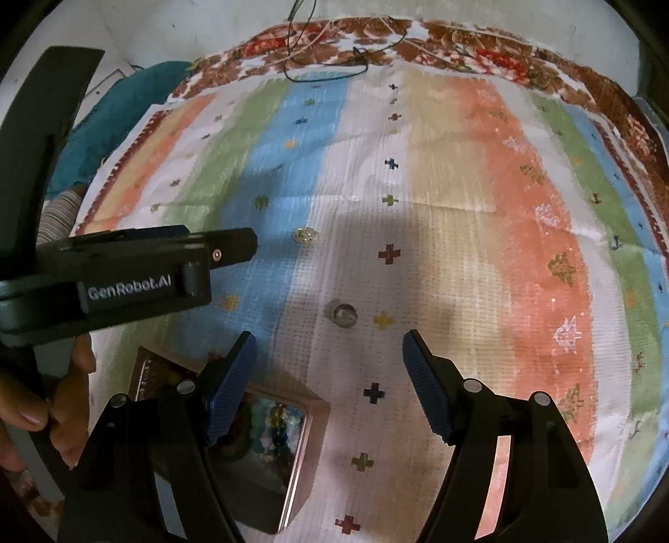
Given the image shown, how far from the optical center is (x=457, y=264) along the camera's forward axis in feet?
0.676

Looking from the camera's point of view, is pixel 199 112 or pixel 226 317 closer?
pixel 226 317

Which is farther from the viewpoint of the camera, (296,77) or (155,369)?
(296,77)

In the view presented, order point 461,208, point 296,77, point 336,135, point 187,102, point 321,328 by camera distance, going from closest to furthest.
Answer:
point 321,328 < point 461,208 < point 336,135 < point 296,77 < point 187,102

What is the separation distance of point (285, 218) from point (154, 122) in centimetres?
65.3

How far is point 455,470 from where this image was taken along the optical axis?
0.044m

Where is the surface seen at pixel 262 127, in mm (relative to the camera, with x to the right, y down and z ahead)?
(-114, -233, 354)

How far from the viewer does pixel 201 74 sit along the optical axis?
0.557m

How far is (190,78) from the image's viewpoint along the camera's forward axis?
1.850 feet

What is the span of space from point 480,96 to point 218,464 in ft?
2.077

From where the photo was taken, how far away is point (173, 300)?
0.225ft

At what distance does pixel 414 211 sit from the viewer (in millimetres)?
234

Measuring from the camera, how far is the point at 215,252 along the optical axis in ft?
0.357

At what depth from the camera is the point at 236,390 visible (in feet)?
0.283

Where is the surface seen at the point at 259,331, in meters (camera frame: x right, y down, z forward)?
(-0.063, 0.049, 0.211)

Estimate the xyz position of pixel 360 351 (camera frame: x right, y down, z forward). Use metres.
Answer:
(0.020, 0.059, 0.189)

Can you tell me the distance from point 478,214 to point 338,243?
0.145 meters

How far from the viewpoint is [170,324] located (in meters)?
0.225

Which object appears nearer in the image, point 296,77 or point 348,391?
point 348,391

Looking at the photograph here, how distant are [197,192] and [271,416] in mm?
297

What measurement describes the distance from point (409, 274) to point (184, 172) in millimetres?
369

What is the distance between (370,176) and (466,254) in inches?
5.12

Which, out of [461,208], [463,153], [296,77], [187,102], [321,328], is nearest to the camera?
[321,328]
